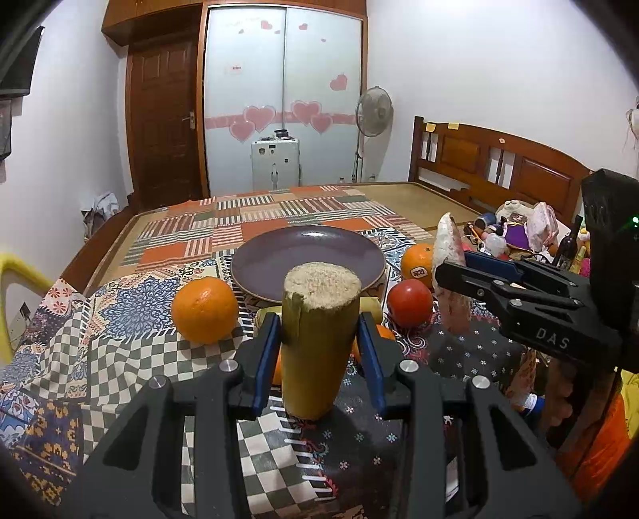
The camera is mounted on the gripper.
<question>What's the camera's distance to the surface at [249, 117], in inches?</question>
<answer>It's roughly 70.6 in from the lens.</answer>
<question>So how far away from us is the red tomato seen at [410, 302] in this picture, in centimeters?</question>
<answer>21.5 cm or so.</answer>
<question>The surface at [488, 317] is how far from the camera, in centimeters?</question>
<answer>Roughly 23.5 cm.</answer>
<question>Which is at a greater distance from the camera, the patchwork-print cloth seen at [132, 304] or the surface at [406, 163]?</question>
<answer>The surface at [406, 163] is the farther one.</answer>
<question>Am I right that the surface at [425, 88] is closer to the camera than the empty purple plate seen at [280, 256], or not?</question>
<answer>No</answer>
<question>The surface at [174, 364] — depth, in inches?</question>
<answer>I'd estimate 7.2 in.</answer>
